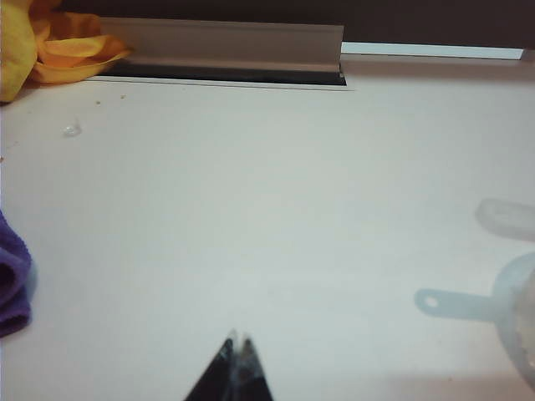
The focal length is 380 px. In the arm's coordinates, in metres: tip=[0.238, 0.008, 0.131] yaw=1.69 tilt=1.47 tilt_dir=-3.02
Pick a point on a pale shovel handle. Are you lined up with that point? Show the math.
Pale shovel handle: at (451, 303)
Spot straight below the gripper: below the image
Error right in the image ≈ 0.121 m
Error up in the image ≈ 0.110 m
Image right, in the arm's axes = (cos(yaw), sin(yaw)) = (cos(1.69), sin(1.69)) = (-0.119, 0.993)
Image up, in the arm's axes = (-sin(yaw), cos(yaw)) = (-0.993, -0.119)
Move = error right × image right + error up × image up = 0.121 × (-0.119, 0.993) + 0.110 × (-0.993, -0.119) = (-0.124, 0.107) m
New position = tip + move = (0.238, 0.008) + (-0.124, 0.107) = (0.114, 0.115) m
Distance to move = √((-0.124)² + 0.107²) = 0.164 m
Lined up (within 0.02 m)? 0.164 ≥ 0.02, so no
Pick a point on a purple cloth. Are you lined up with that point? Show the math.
Purple cloth: at (12, 285)
Spot straight below the gripper: below the image
Error right in the image ≈ -0.148 m
Error up in the image ≈ 0.099 m
Image right, in the arm's axes = (cos(yaw), sin(yaw)) = (cos(1.69), sin(1.69)) = (-0.119, 0.993)
Image up, in the arm's axes = (-sin(yaw), cos(yaw)) = (-0.993, -0.119)
Move = error right × image right + error up × image up = -0.148 × (-0.119, 0.993) + 0.099 × (-0.993, -0.119) = (-0.081, -0.159) m
New position = tip + move = (0.238, 0.008) + (-0.081, -0.159) = (0.157, -0.151) m
Distance to move = √((-0.081)² + (-0.159)²) = 0.178 m
Lined up (within 0.02 m)? 0.178 ≥ 0.02, so no
